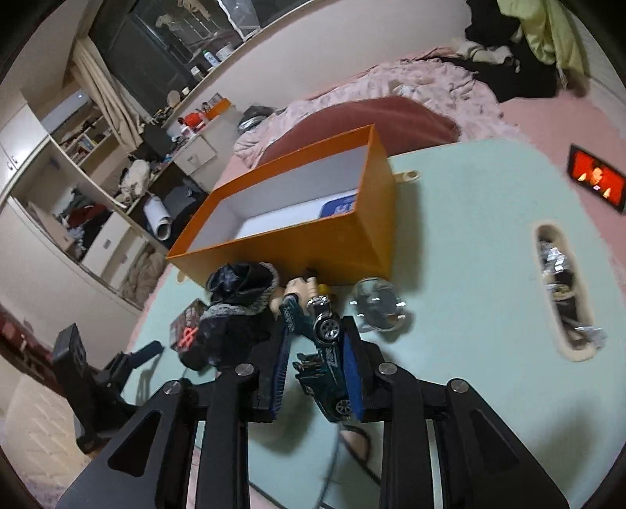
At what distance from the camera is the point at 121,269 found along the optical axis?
1452 mm

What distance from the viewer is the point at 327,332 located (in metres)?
0.107

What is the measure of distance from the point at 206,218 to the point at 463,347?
33.0 cm

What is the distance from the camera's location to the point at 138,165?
4.908ft

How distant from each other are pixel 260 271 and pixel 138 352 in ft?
0.733

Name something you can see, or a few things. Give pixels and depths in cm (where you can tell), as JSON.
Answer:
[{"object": "clear dome", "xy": [378, 304]}, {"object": "teal toy car", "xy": [325, 360], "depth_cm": 10.7}, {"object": "orange box", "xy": [313, 243], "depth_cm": 16.7}]

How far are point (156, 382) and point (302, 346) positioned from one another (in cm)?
22.7

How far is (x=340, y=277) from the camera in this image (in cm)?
19.0

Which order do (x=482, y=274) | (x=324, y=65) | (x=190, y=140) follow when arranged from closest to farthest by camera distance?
1. (x=482, y=274)
2. (x=324, y=65)
3. (x=190, y=140)

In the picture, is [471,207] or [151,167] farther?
[151,167]

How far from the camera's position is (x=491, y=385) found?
96 mm

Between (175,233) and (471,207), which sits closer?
(471,207)

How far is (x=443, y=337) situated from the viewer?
0.431 ft

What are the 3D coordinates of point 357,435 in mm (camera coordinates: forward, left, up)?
(118, -28, -106)

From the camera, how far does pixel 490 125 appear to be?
35.4 centimetres

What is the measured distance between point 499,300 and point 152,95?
8.119 feet

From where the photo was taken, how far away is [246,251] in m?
0.196

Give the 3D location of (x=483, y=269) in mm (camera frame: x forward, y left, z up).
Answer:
(141, -123, -5)
